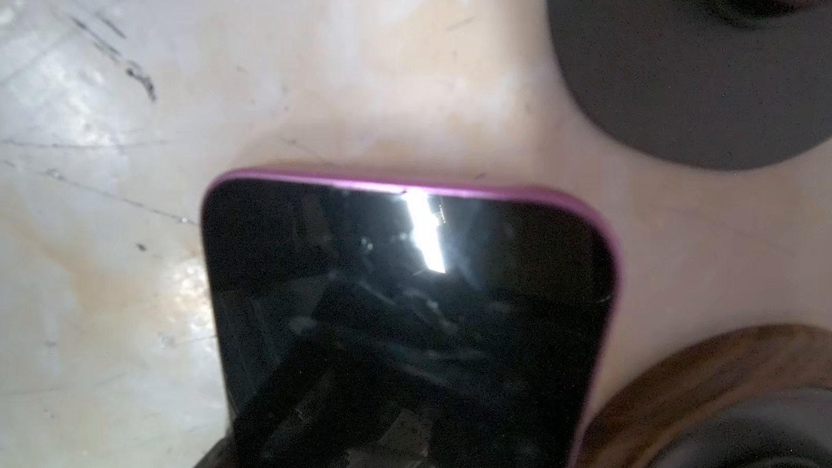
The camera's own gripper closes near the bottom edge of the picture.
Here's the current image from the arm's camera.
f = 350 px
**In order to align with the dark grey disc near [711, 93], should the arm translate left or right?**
Right.

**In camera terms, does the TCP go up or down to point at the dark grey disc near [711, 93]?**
Up.

